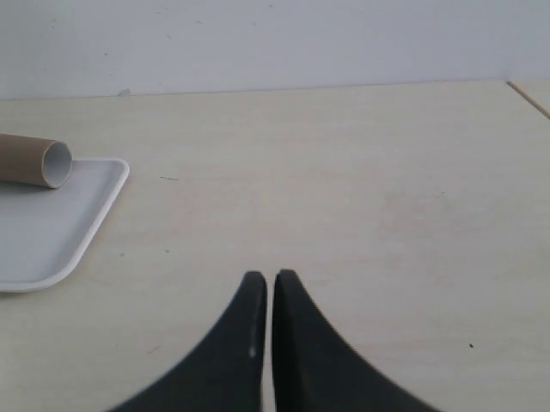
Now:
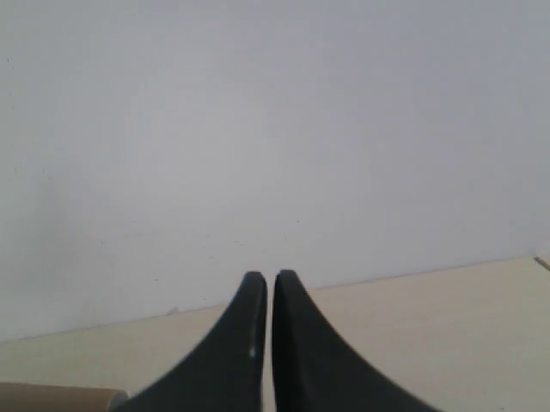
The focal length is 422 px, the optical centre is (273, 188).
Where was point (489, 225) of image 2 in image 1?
[474, 38]
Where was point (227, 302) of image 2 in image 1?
[184, 90]
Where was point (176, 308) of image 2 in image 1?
[128, 90]
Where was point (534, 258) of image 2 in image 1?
[507, 83]
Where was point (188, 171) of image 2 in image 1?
out of view
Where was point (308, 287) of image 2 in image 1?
[272, 85]
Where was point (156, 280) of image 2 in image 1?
[106, 53]
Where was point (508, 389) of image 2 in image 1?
[455, 179]
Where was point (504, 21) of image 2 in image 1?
out of view
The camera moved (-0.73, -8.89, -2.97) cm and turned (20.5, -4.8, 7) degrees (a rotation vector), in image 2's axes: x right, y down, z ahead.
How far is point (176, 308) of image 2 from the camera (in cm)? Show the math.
In image 1: (128, 90)
Lens distortion: small
Corrected for the turn = (128, 90) rotated by (-20.5, 4.8, -7) degrees = (167, 259)
Shift in y = 259 - 308 = -49 px
Pixels from centre = 259 - 188 = 71 px
Depth = (focal length * move down - pixels from centre * move ahead) / shift = (422 * (-8.89) - 71 * (-2.97)) / (-49) = (-3751.58 - (-210.87)) / (-49) = -3540.71 / (-49) = 72.3 cm
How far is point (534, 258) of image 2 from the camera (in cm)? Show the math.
In image 1: (507, 83)
Lens distortion: small
Corrected for the turn = (507, 83) rotated by (-20.5, 4.8, -7) degrees = (540, 204)
Shift in y = 204 - 258 = -54 px
Pixels from centre = 204 - 188 = 16 px
Depth = (focal length * move down - pixels from centre * move ahead) / shift = (422 * (-8.89) - 16 * (-2.97)) / (-54) = (-3751.58 - (-47.52)) / (-54) = -3704.06 / (-54) = 68.6 cm
